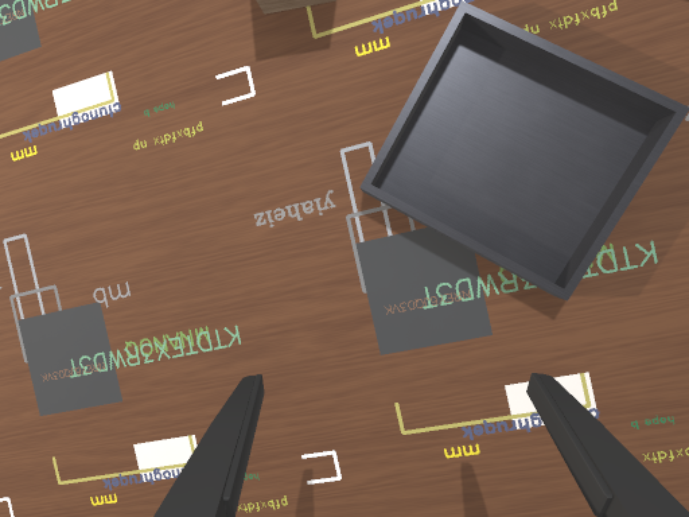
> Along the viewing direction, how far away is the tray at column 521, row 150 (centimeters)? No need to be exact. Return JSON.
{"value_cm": 21}
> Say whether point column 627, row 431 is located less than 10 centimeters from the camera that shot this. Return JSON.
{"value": false}
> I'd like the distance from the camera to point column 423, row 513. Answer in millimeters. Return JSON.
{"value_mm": 235}
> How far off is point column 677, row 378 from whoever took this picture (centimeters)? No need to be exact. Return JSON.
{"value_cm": 21}
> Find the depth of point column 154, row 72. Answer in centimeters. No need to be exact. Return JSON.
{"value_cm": 25}
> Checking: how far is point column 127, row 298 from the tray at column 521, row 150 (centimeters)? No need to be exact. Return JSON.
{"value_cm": 26}
